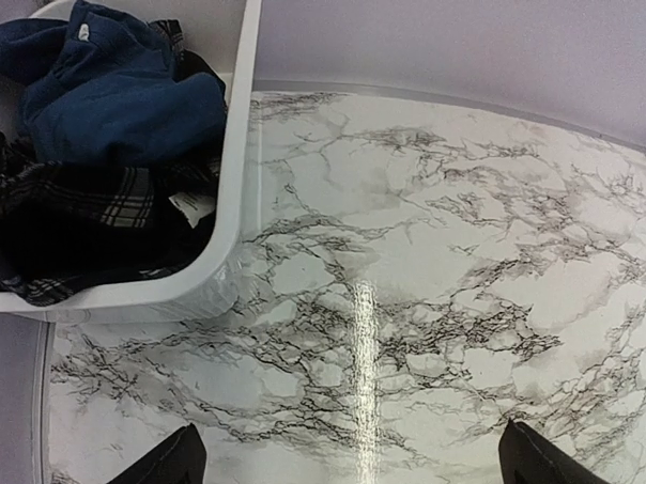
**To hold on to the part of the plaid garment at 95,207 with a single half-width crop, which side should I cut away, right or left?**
right

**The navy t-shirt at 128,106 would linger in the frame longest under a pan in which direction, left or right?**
left

